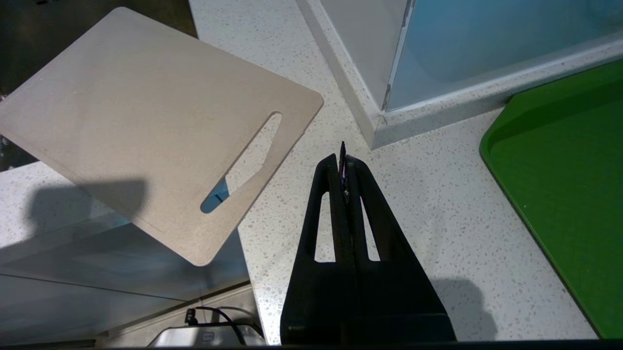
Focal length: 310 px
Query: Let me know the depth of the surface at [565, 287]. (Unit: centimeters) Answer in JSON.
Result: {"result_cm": 29.2}
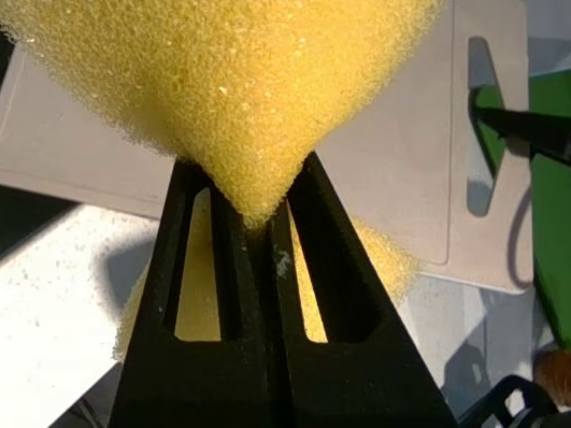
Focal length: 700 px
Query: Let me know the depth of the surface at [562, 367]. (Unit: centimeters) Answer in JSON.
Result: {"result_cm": 85.0}
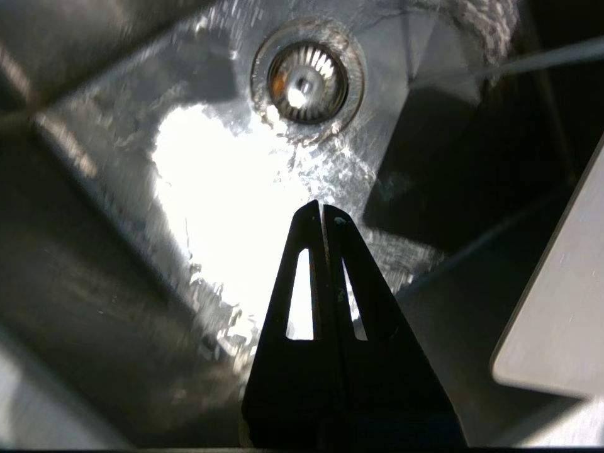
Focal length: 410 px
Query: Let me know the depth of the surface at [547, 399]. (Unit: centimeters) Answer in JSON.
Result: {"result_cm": 32.3}
